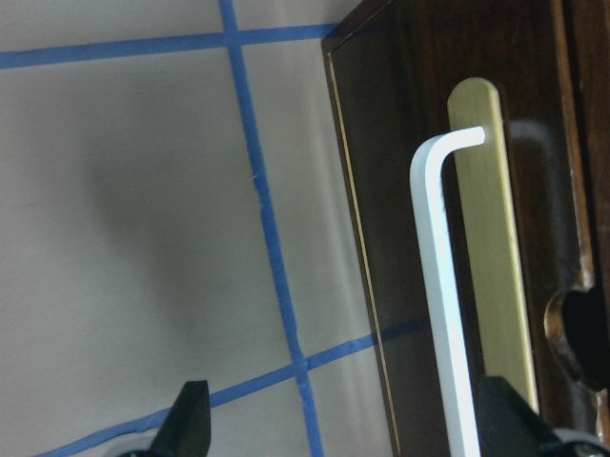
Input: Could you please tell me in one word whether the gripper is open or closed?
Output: Open
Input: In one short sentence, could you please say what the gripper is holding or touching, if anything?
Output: The gripper does not appear to be holding anything, though its right finger is close to the white bar handle.
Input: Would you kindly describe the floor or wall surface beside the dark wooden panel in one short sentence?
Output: It is a plain grey surface crossed by blue lines.
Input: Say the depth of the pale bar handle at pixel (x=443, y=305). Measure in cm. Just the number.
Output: 19.8
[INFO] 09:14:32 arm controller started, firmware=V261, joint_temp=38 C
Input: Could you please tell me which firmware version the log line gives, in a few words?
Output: Firmware V261
